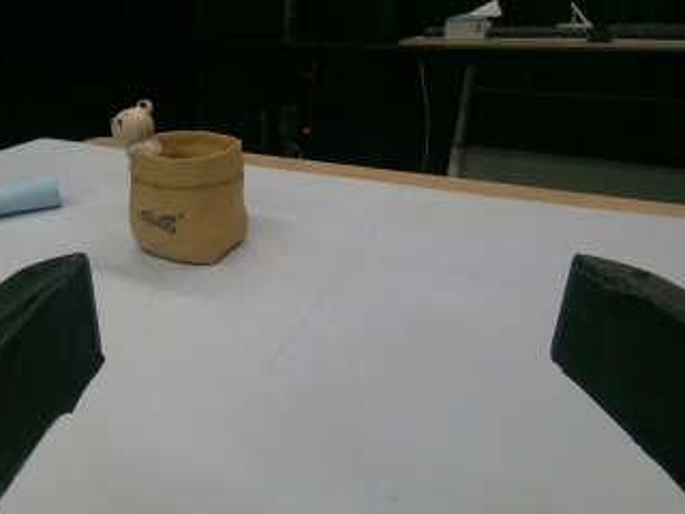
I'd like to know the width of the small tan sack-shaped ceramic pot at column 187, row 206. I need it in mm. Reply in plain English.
The small tan sack-shaped ceramic pot at column 187, row 206 is roughly 76 millimeters across.
